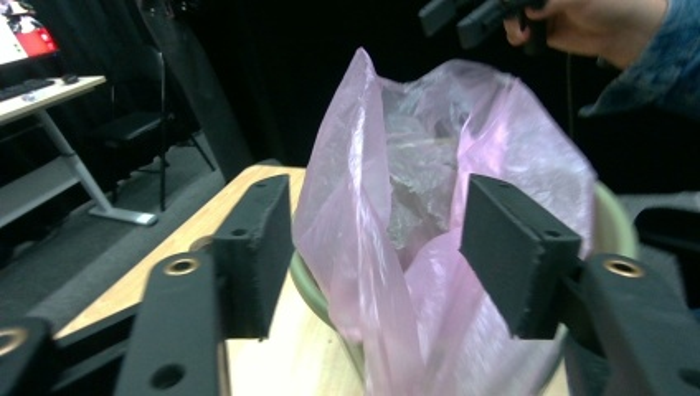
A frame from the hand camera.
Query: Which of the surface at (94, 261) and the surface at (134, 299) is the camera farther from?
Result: The surface at (94, 261).
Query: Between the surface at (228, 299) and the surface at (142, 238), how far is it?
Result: Approximately 199 cm.
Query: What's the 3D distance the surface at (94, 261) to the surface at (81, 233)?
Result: Approximately 33 cm.
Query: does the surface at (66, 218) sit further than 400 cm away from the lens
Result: No.
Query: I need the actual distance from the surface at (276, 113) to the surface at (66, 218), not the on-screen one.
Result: Approximately 148 cm.
